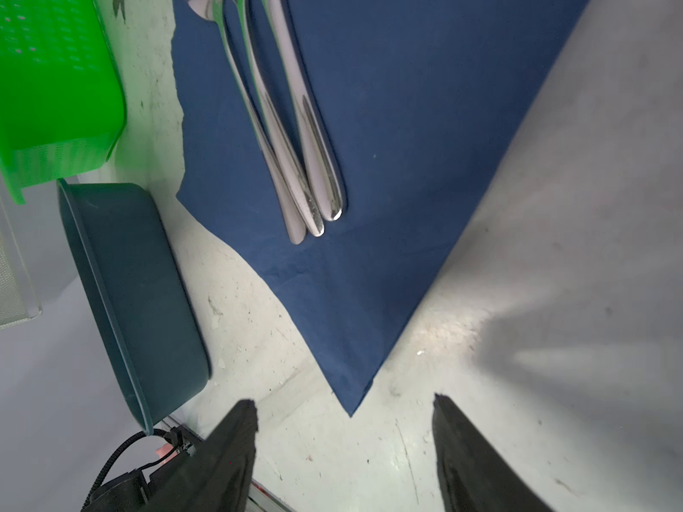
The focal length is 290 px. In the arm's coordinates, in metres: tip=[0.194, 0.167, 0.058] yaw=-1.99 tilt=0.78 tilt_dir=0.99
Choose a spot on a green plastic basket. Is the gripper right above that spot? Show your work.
Green plastic basket: at (33, 56)
Going straight down, the gripper lands at: (405, 349)
Offset right in the picture ≈ -0.303 m
Offset up in the picture ≈ 0.135 m
Picture right, in the arm's axes = (cos(yaw), sin(yaw)) = (cos(-1.99), sin(-1.99)) = (-0.407, -0.913)
Picture up, in the arm's axes = (-sin(yaw), cos(yaw)) = (0.913, -0.407)
Move = offset right × picture right + offset up × picture up = -0.303 × (-0.407, -0.913) + 0.135 × (0.913, -0.407) = (0.247, 0.222) m
Goal = tip + move = (0.194, 0.167) + (0.247, 0.222) = (0.441, 0.389) m
Length of the move = √(0.247² + 0.222²) = 0.332 m
Lined up (within 0.02 m)? 0.332 ≥ 0.02, so no
